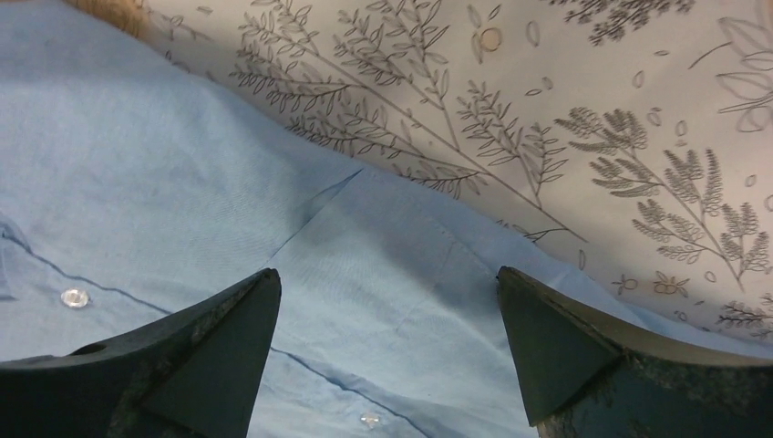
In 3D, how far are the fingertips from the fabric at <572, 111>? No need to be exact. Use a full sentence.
Right now, the fabric at <572, 111> is 9 centimetres from the gripper tips.
